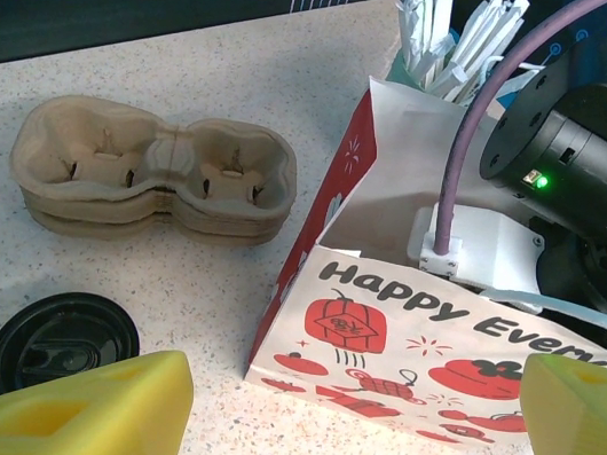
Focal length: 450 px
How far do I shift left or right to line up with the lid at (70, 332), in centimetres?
Left: 20.8 cm

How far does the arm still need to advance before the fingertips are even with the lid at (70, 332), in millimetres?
176 mm

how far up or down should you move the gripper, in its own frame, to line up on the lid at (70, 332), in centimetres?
Down: 15.3 cm

